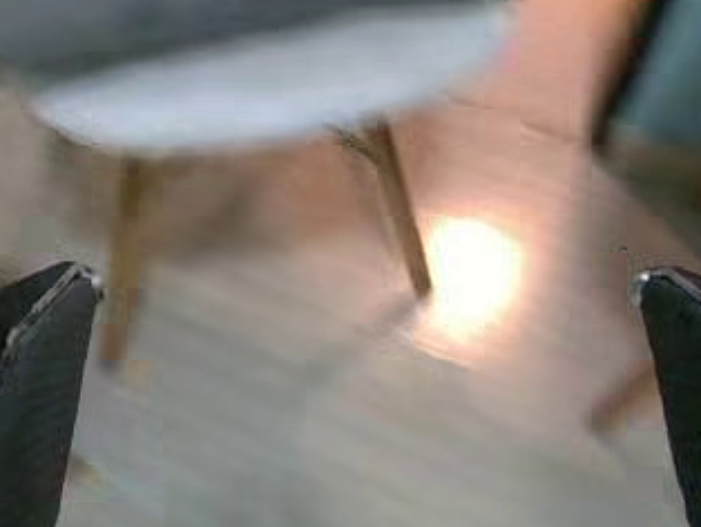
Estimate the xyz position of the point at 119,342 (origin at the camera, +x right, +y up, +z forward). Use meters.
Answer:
(-0.244, -0.081, 0.970)

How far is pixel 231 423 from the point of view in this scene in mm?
942

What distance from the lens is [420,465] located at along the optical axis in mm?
928

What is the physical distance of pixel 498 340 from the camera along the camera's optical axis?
1025 mm

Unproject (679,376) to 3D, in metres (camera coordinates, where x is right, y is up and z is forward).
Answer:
(0.037, -0.012, 0.106)

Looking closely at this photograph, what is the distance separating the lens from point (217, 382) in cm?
97.1

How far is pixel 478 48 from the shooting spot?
26.43 inches

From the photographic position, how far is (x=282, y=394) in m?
0.969

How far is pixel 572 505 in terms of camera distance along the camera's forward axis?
0.912 metres

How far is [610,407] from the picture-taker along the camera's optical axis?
3.139ft

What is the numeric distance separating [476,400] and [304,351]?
0.616ft

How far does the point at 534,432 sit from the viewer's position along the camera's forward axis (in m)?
0.958

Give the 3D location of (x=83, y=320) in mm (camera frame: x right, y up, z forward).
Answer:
(-32, -7, 109)
